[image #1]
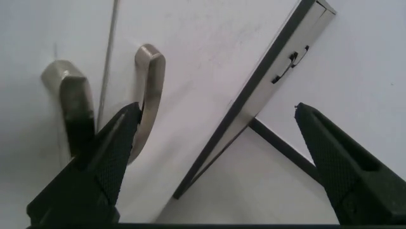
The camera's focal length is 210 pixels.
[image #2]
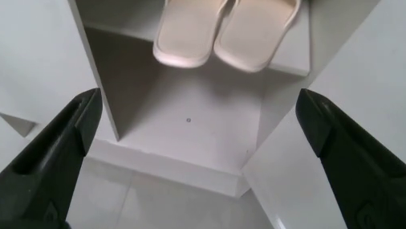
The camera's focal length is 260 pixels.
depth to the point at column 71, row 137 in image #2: 0.088 m
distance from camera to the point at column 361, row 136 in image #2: 0.092 m
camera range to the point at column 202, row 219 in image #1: 0.857 m
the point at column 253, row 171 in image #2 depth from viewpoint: 0.424 m
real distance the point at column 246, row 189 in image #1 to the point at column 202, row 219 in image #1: 0.329 m
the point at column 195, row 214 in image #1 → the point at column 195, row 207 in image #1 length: 0.028 m
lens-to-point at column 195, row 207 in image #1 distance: 0.878 m
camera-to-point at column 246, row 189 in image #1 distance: 1.084 m
